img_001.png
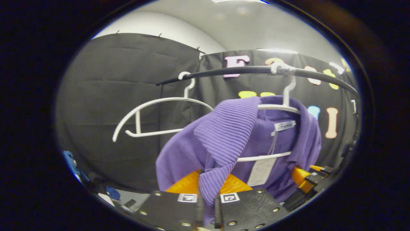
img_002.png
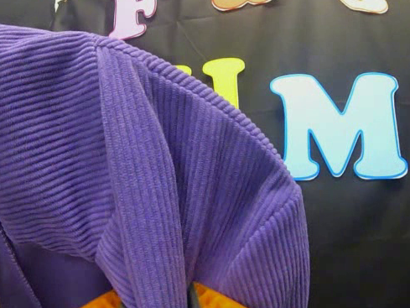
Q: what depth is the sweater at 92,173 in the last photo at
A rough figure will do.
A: I'd estimate 10 centimeters.
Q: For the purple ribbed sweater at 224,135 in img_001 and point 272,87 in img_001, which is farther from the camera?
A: point 272,87 in img_001
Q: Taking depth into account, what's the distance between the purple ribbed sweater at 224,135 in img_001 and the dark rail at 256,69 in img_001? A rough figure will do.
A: roughly 17 centimeters
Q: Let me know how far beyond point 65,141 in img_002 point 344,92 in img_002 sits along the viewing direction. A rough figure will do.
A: That's about 60 centimeters.
